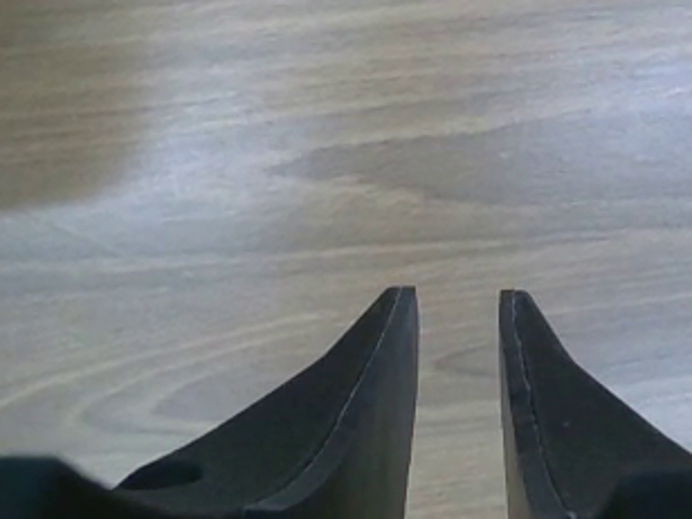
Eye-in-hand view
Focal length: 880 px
Prompt: Guess how far the spot at (569,205) is from the lens.
Response: 302 mm

Prompt: Please determine how far apart the spot at (479,203) and the spot at (569,205) are.
Response: 32 mm

Prompt: Distance of the spot at (605,239) from the lens?
Response: 304 mm

Prompt: The spot at (468,43) closer than 160 mm to the lens? Answer yes or no.
Response: No

Prompt: what depth is the spot at (663,293) at
Response: 307 mm

